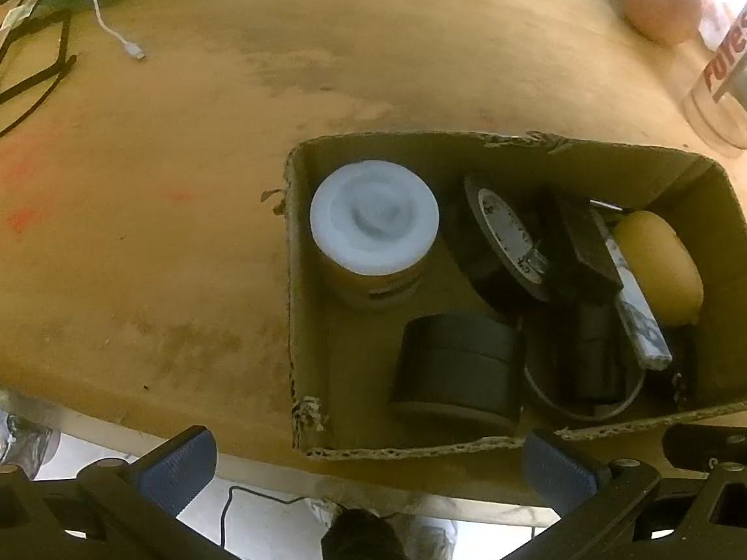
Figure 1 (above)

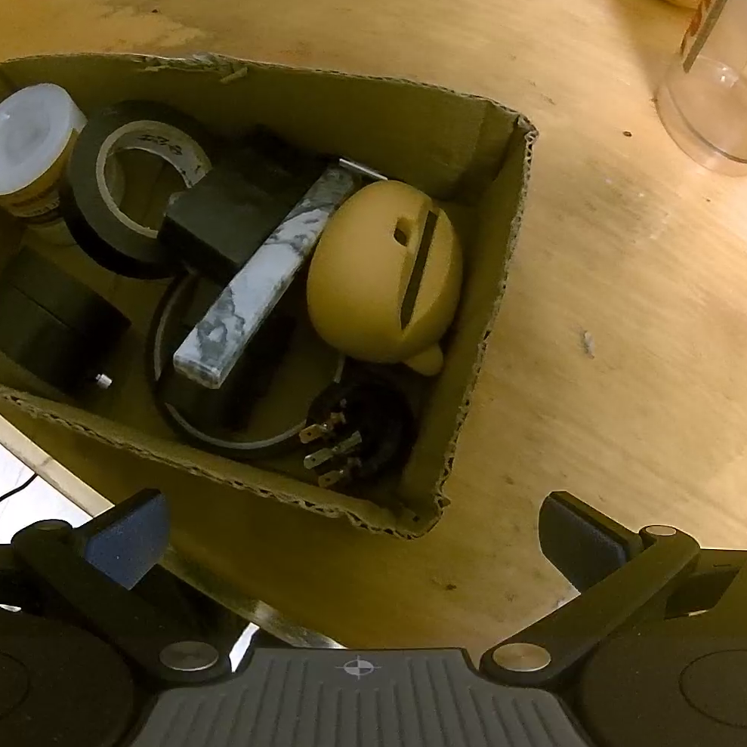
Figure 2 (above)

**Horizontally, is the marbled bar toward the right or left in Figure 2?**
left

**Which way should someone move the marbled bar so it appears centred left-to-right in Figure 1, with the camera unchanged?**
left

